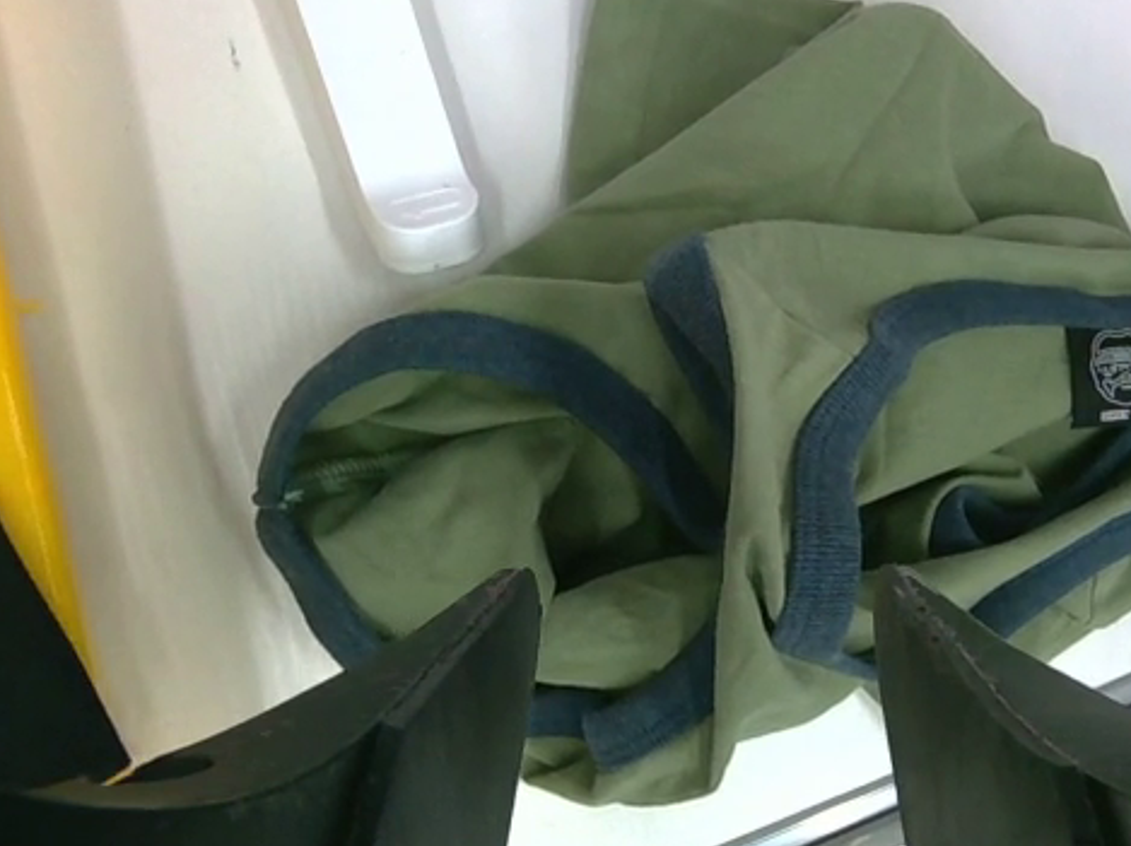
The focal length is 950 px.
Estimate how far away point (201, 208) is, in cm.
25.2
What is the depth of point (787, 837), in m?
0.34
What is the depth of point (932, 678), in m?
0.11
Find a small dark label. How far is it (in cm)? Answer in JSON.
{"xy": [1122, 382], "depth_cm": 29.8}
